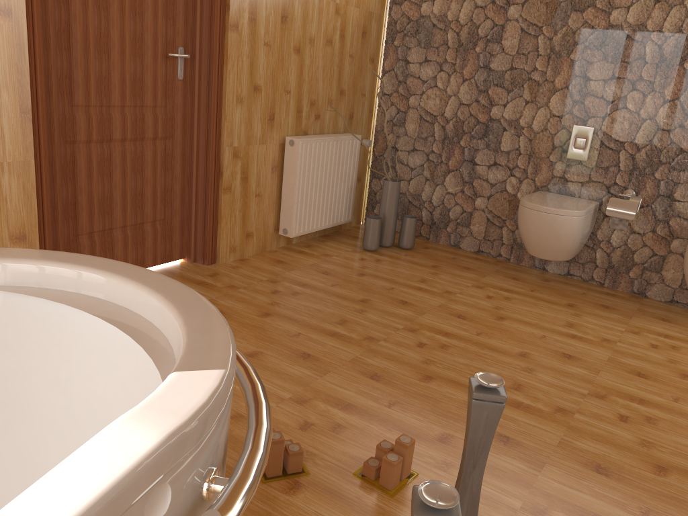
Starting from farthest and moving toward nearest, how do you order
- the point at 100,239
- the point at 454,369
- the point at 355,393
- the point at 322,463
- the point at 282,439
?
the point at 100,239 → the point at 454,369 → the point at 355,393 → the point at 322,463 → the point at 282,439

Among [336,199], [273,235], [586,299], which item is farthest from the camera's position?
[336,199]

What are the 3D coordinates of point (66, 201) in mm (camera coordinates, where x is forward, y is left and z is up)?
(2642, 1232, 252)

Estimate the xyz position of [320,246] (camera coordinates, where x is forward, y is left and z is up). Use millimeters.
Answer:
(3885, 156, 77)

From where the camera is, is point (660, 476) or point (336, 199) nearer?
point (660, 476)

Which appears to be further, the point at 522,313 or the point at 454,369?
the point at 522,313

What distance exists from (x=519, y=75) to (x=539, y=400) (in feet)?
7.27

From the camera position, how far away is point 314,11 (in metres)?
3.48

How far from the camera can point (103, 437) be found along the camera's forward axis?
0.69m

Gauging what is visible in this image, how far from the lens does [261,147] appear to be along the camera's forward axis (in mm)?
3394

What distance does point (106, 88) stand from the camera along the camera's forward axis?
8.77ft

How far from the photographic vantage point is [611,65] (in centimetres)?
338

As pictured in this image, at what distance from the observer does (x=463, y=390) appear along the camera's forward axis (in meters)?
2.27

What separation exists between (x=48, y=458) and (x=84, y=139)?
5.83ft

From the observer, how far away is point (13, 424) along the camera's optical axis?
124cm

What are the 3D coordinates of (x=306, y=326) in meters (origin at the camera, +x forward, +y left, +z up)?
(2.68, 0.17, -0.31)

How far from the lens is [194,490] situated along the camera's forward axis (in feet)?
2.55

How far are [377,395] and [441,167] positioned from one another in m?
2.29

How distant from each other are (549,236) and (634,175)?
65cm

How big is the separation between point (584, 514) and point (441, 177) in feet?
9.00

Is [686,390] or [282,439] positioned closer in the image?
[282,439]

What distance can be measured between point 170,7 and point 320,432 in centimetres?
213

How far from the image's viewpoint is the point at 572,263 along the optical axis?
3.72 m
